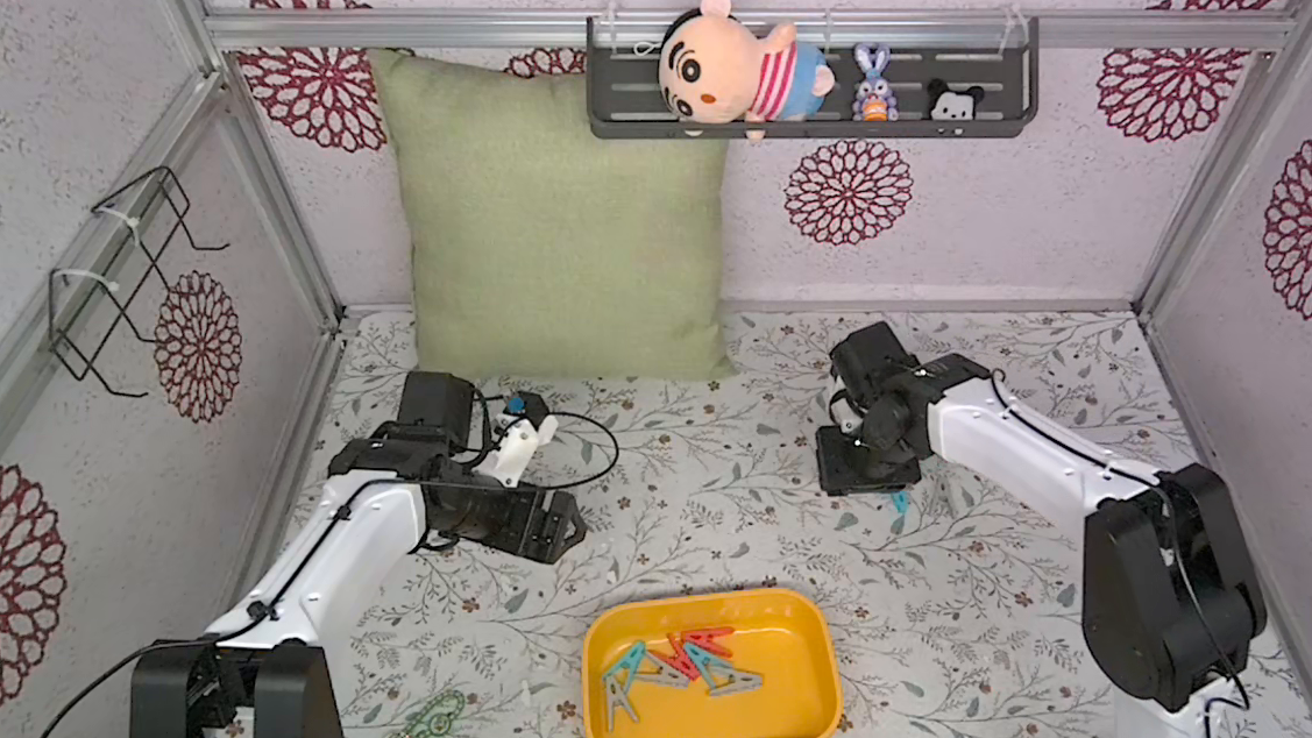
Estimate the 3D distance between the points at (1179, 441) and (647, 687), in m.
0.733
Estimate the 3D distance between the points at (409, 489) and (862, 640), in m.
0.532
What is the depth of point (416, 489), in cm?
61.5
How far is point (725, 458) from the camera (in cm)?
108.1
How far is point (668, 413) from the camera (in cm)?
112.8
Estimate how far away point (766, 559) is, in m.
0.994
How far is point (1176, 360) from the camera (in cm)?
123.7
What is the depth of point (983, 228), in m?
1.198
